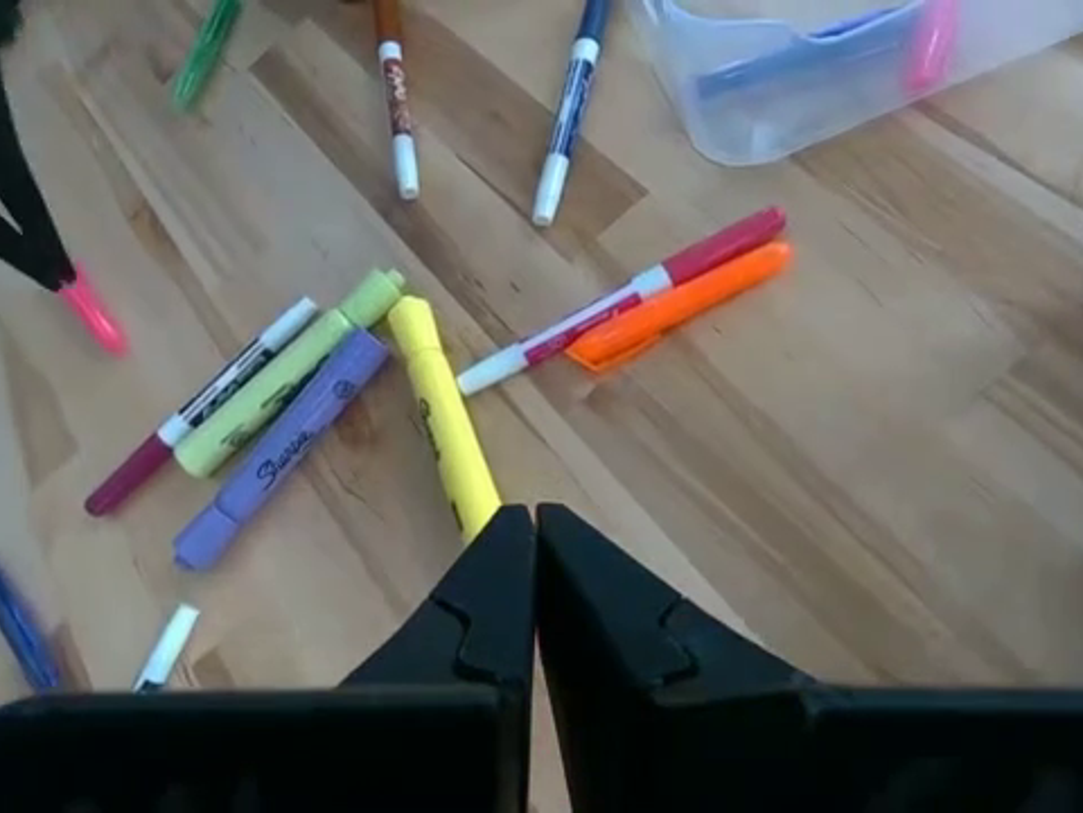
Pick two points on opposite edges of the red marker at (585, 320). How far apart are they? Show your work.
Real span ≈ 13.5 cm
Edges: (462, 386), (784, 214)
Span in pixels = sqrt((784 - 462)^2 + (386 - 214)^2) = 365 px
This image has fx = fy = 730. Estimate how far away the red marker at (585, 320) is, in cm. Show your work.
Distance = focal length * real span / span in pixels = 730 * 13.5 / 365 = 27.0 cm
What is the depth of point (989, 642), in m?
0.211
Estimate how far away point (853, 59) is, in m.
0.285
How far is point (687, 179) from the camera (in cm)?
29.3
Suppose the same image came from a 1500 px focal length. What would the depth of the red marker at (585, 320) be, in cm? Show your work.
Distance = focal length * real span / span in pixels = 1500 * 13.5 / 365 = 55.5 cm
